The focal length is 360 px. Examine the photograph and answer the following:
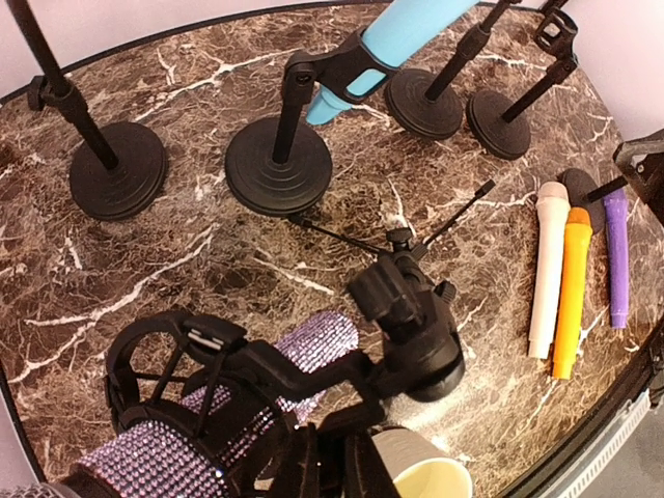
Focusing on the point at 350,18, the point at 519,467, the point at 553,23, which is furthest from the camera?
the point at 350,18

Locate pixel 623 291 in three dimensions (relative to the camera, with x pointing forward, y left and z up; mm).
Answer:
(412, -464, -63)

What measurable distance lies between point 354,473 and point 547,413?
1.475ft

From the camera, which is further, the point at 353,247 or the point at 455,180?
the point at 455,180

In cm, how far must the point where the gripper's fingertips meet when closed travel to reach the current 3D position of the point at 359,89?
21.6

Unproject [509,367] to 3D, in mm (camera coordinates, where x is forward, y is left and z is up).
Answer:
(374, -225, -141)

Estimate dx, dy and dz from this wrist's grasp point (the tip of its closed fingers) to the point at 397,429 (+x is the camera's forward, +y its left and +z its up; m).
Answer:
(0.239, -0.075, -0.130)

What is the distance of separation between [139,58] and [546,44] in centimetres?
48.5

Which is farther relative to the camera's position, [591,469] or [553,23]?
[591,469]

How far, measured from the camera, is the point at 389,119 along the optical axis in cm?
41.4

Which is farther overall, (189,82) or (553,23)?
(189,82)

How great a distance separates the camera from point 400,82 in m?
0.410

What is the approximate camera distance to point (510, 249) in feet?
1.345

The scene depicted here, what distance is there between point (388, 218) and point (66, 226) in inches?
13.71

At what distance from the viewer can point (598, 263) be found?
1.466 feet

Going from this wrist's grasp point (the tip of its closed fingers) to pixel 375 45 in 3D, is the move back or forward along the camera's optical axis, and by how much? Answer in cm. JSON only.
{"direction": "forward", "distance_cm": 10.6}

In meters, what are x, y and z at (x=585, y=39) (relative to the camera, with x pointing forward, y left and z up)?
(0.590, -0.634, 0.508)

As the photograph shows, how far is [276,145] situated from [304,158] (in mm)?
45

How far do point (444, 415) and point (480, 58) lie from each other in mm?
530

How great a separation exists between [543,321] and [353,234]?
10.08 inches

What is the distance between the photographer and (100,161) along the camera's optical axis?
308 millimetres

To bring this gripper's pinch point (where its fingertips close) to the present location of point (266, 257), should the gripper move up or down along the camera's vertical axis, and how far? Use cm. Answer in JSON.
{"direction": "up", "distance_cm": 4.7}

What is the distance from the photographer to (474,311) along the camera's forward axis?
37.9cm

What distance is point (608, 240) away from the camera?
1.486ft

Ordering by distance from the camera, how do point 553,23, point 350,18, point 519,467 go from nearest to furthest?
point 553,23, point 519,467, point 350,18

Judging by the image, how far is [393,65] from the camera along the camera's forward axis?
0.208 meters

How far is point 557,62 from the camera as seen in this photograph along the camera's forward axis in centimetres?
31.0
